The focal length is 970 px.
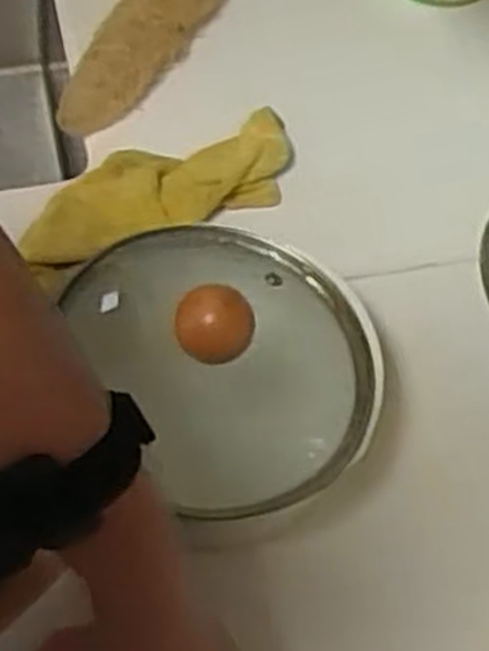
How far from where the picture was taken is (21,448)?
1.095 feet

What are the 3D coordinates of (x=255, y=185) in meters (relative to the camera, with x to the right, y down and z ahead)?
(0.007, -0.095, 0.650)

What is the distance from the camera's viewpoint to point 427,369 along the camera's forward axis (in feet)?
1.978

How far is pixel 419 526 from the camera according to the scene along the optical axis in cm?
56.2

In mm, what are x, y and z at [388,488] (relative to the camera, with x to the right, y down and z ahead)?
(79, 90, 562)

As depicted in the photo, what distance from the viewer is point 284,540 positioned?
0.533 meters

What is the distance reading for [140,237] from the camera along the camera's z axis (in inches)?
21.44

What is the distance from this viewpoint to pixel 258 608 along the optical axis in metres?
0.515

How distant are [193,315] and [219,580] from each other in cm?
15.0

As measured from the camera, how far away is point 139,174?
0.636 metres

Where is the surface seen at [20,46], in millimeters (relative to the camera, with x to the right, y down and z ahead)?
(-229, -286, 959)

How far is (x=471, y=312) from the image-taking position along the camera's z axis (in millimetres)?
613

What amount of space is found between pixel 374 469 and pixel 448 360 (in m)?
0.091

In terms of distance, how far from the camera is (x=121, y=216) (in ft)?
2.048

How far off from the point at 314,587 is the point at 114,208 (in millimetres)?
264

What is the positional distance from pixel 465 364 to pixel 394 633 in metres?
0.166
